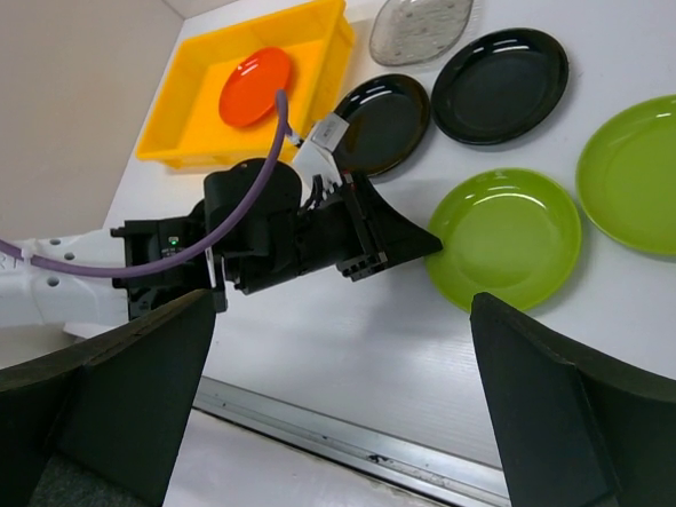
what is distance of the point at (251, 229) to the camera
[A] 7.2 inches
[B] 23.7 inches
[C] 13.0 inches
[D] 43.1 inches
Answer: C
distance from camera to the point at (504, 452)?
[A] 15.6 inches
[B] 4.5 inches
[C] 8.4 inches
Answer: B
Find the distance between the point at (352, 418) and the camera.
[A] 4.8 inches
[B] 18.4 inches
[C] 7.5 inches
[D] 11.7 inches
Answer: B
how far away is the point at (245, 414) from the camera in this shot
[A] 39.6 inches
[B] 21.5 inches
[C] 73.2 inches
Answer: B
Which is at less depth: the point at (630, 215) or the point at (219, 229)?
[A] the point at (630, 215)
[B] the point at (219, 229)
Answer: B
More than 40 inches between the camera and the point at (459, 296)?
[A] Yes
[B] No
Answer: B
